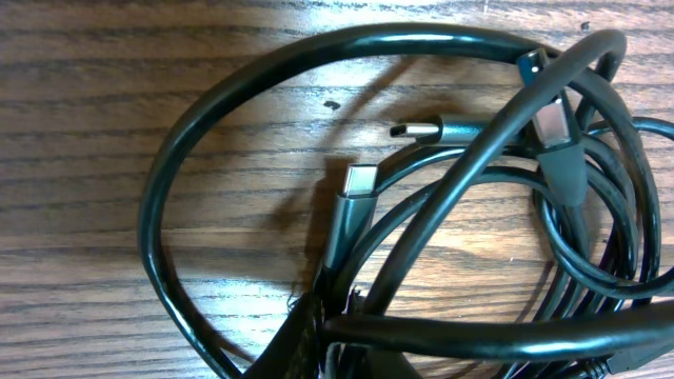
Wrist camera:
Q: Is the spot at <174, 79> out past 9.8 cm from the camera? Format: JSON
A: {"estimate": false}
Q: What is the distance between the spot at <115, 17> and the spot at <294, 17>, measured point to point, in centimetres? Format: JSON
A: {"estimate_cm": 3.5}
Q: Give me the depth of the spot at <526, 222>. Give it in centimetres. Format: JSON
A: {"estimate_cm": 11.5}
